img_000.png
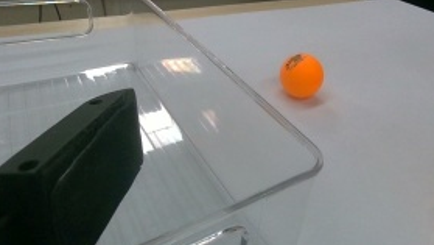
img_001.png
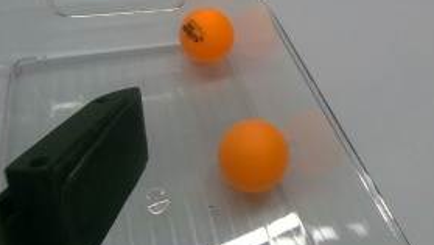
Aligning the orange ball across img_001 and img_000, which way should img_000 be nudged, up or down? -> down
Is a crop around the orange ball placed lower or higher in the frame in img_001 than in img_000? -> lower
